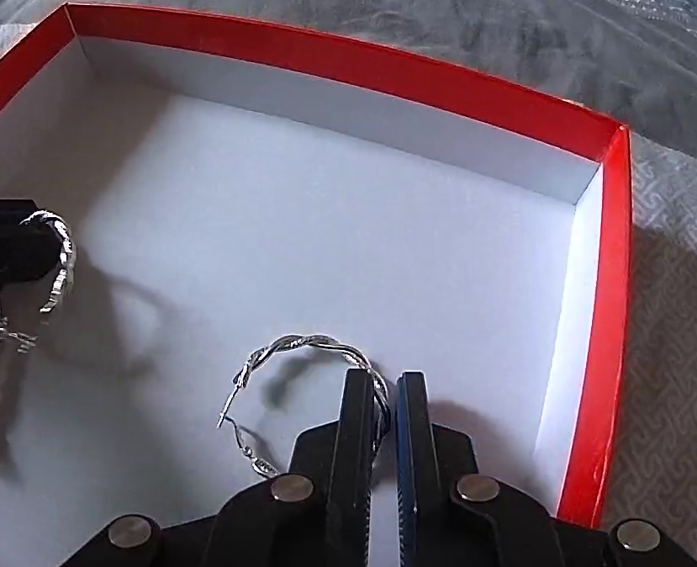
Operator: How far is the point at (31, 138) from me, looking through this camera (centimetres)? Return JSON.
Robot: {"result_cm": 16.0}
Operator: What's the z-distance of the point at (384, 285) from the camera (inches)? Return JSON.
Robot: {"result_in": 5.6}
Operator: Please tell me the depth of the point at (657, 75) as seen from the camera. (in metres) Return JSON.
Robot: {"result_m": 0.208}
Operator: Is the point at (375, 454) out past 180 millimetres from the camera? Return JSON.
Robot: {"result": false}
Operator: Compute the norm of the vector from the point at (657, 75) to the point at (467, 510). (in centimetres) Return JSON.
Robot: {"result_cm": 23.5}
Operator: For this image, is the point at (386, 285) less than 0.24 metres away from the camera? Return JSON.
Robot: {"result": true}
